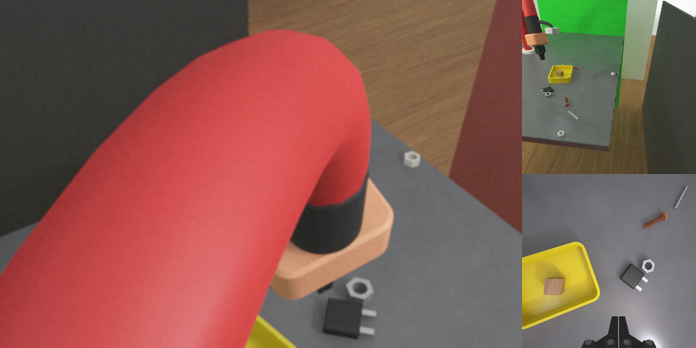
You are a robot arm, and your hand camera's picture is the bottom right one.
* **camera-to-charger at x=633, y=277 distance (centimetres):** 23.9
* **viewer distance to the bolt at x=661, y=217 (centimetres):** 25.2
* **the nut at x=650, y=267 camera distance (centimetres):** 25.1
* **distance between the tray at x=530, y=284 and the nut at x=650, y=267 (centimetres):** 23.5
* **depth to the tray at x=530, y=284 (centimetres):** 22.7
* **depth diff point x=672, y=292 - the block at x=554, y=286 (centimetres):** 5.6
